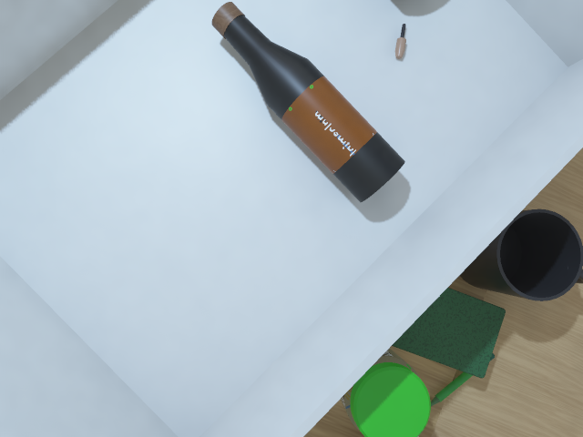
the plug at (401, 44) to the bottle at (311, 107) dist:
145 millimetres.
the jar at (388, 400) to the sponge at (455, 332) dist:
133 millimetres.
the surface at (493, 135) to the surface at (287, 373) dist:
339 millimetres.
